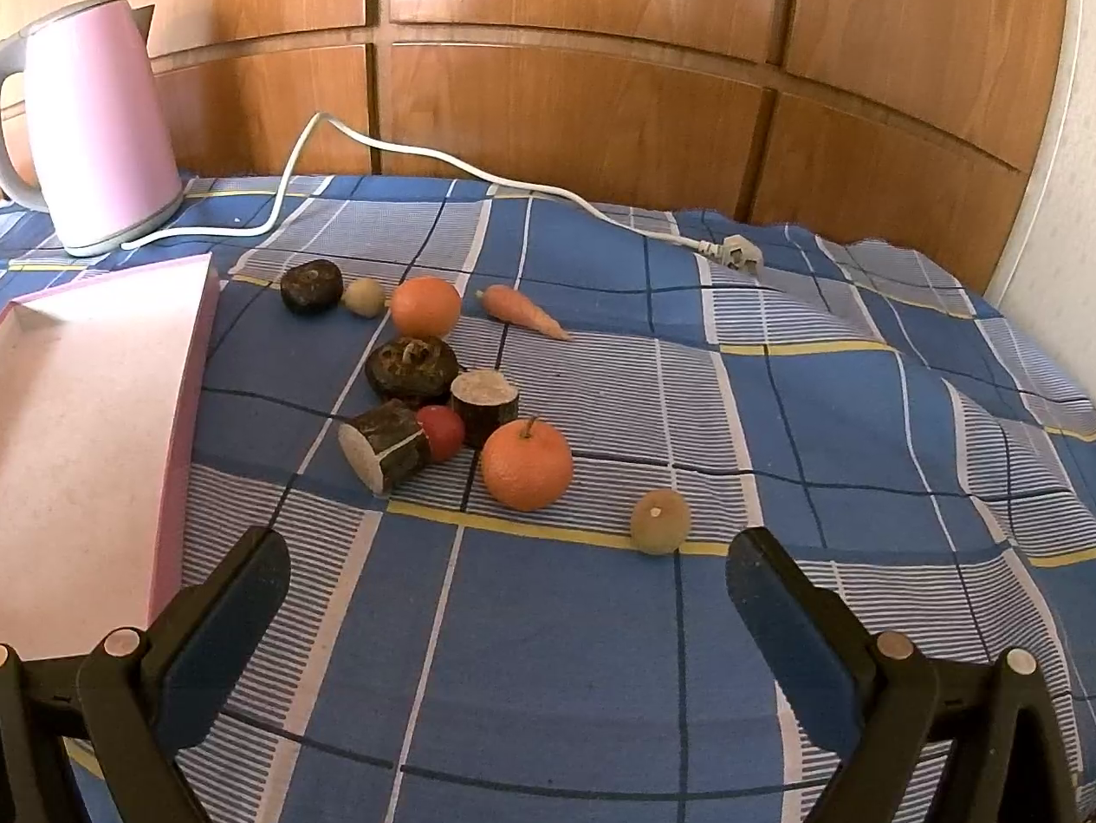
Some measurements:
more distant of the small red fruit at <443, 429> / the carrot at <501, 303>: The carrot.
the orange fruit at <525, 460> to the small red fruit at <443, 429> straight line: 44 millimeters.
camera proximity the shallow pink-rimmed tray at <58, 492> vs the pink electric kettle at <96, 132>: The shallow pink-rimmed tray.
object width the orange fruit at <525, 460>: 36 millimeters.
